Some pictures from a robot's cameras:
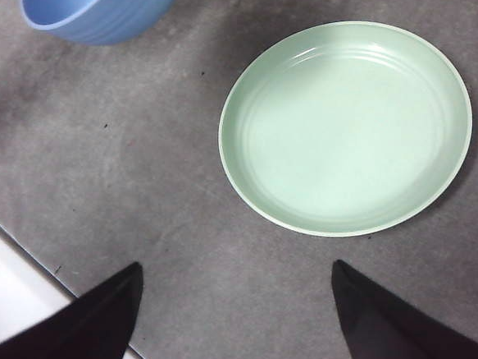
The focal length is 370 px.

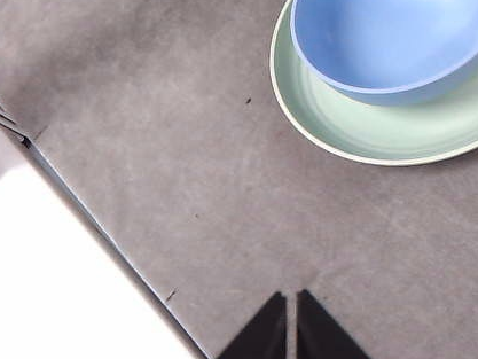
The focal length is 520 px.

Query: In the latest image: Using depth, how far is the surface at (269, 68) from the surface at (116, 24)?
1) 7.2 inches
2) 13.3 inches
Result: 1
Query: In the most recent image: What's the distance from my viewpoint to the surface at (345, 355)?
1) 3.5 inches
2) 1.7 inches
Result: 1
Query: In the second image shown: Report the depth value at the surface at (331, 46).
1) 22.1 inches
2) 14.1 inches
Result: 2
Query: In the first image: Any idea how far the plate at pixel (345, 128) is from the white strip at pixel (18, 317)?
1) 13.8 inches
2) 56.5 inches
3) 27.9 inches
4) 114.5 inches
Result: 1
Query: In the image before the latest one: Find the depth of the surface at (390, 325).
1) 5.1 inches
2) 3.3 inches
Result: 2
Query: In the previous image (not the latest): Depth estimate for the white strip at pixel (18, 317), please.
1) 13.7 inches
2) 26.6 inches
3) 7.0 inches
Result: 1
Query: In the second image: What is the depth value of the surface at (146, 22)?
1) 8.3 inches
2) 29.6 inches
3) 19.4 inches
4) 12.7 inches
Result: 3
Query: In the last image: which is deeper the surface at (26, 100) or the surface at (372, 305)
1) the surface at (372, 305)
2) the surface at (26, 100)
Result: 2
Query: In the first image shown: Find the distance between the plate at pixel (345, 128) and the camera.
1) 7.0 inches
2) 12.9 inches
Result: 2
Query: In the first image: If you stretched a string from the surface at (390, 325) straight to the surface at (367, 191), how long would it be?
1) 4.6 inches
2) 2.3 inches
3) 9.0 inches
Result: 3
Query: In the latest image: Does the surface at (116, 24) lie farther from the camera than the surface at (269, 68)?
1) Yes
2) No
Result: 1
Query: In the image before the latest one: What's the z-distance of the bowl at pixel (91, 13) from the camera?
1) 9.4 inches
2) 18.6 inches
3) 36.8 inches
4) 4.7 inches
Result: 1
